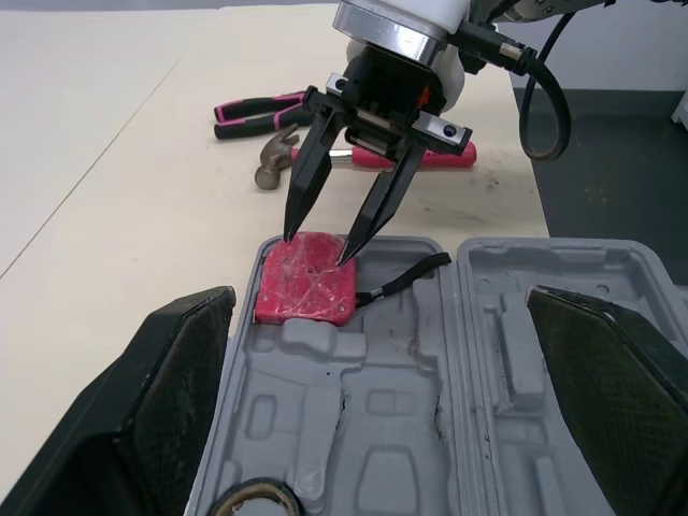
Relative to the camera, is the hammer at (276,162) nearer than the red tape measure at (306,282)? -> no
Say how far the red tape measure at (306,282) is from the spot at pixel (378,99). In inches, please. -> 4.4 inches
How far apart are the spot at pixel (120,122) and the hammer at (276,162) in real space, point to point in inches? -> 8.3 inches
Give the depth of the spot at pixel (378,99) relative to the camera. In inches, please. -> 7.8 inches
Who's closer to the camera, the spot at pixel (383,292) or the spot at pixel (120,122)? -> the spot at pixel (383,292)
